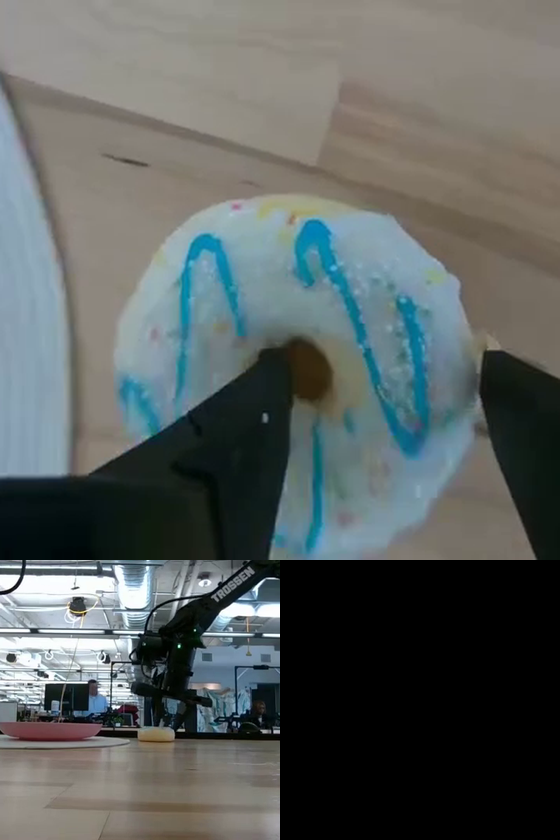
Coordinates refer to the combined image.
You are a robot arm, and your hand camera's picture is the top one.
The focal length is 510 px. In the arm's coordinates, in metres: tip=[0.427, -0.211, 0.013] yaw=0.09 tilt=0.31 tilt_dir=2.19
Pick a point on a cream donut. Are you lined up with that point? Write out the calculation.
Cream donut: pixel (299, 350)
Spot straight below the gripper: (387, 368)
Error right in the image: about -0.017 m
Error up in the image: about 0.006 m
Image right, in the arm's axes = (cos(yaw), sin(yaw)) = (cos(0.09), sin(0.09)) = (0.996, 0.090)
Image up, in the arm's axes = (-sin(yaw), cos(yaw)) = (-0.090, 0.996)
Move = error right * image right + error up * image up = -0.017 * (0.996, 0.090) + 0.006 * (-0.090, 0.996) = (-0.017, 0.004) m
New position = tip + move = (0.427, -0.211) + (-0.017, 0.004) = (0.410, -0.207) m
Length of the move = sqrt((-0.017)^2 + 0.004^2) = 0.017 m
Lined up (within 0.02 m)? 0.017 < 0.02, so yes
